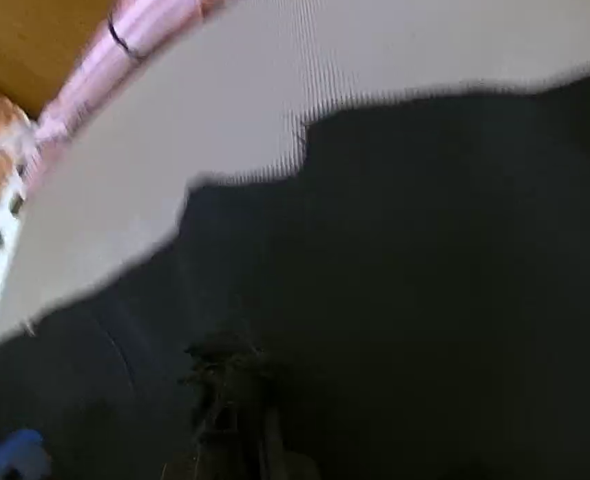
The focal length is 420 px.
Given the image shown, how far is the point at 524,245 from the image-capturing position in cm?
13.4

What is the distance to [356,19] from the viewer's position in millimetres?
258

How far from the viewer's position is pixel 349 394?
15.1cm

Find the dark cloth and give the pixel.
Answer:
[480,293]

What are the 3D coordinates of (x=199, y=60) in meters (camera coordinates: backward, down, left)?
(-0.386, -0.180, 0.087)

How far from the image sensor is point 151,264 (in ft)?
0.849

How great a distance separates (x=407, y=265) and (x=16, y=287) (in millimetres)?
584

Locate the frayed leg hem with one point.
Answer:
[233,355]

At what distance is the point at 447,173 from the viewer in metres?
0.166

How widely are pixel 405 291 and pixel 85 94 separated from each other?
0.543 meters

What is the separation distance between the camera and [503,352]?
124 mm

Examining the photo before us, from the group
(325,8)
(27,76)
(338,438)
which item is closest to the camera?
(338,438)

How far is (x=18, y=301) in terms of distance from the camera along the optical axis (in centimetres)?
50.0

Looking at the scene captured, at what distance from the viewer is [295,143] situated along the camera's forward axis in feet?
0.792

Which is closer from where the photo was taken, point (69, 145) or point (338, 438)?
point (338, 438)

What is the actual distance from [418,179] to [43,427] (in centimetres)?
29.6

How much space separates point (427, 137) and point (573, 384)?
115mm

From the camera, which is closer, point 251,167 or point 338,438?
point 338,438

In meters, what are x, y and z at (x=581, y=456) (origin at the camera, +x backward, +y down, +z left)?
(-0.093, 0.058, -0.089)
